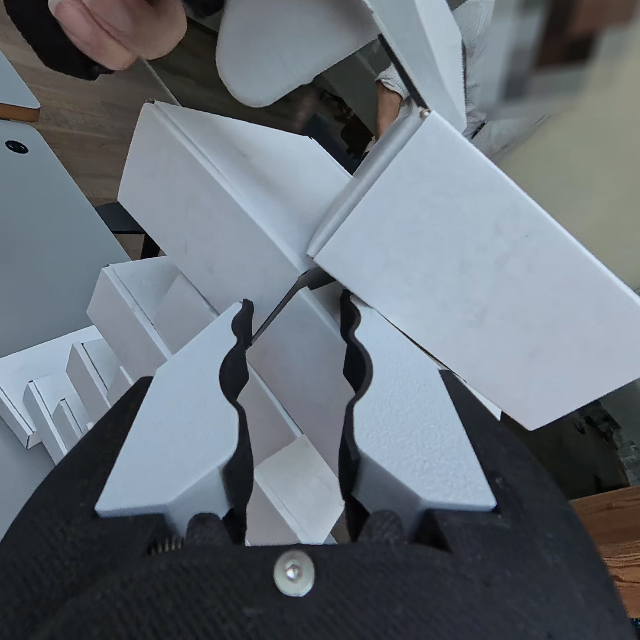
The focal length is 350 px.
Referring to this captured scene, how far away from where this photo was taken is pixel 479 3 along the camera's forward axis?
1.04 meters

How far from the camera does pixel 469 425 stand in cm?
7.9

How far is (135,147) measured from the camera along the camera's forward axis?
156mm

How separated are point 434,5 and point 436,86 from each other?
1.8 cm

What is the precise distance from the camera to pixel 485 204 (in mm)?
103

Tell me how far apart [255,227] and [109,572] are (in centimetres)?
11.5

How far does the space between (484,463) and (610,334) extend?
7.1 cm

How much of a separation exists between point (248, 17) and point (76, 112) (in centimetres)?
253.8

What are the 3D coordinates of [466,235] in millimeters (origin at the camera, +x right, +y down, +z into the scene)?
(43, -25, 108)

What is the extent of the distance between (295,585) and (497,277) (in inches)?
3.85

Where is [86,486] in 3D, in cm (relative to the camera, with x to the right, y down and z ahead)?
(-4.4, 3.2, 6.2)

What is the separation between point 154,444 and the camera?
0.07 meters

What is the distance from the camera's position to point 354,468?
0.07 metres

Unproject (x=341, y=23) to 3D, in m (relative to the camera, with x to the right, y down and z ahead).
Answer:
(0.005, -0.079, 0.097)

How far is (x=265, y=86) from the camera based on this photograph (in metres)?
0.11

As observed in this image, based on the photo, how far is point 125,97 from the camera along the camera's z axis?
2.35 m

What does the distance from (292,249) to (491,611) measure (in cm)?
11.8

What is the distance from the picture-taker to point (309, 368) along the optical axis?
0.14 m
